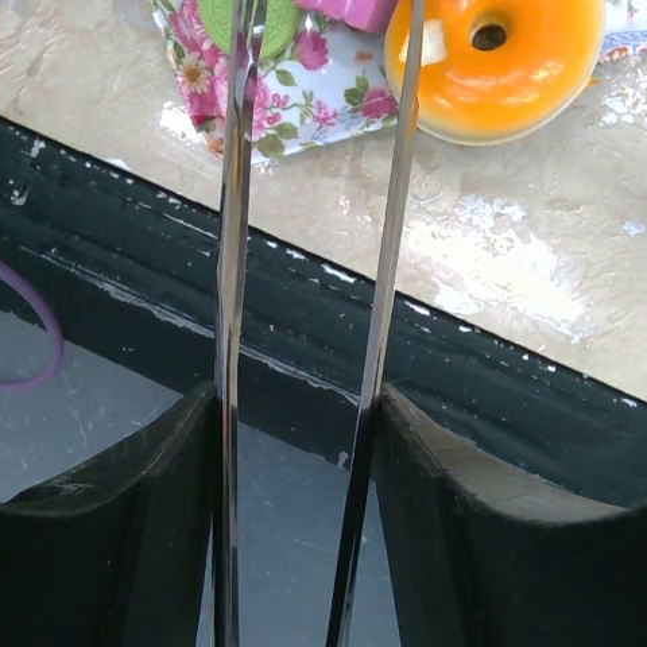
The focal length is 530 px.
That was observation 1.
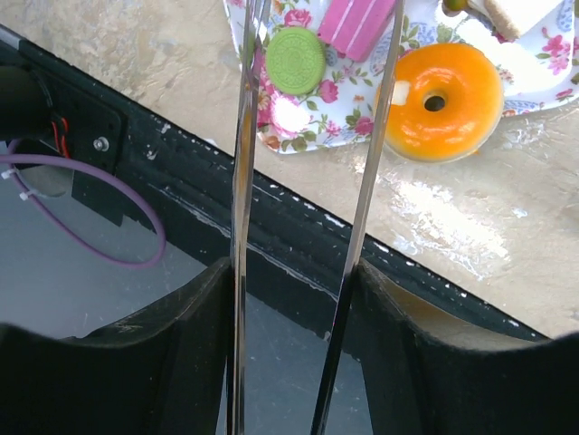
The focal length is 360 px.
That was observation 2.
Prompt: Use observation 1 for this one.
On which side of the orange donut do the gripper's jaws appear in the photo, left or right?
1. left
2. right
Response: 1.

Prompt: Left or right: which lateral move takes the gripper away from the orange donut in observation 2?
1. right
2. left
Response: 2.

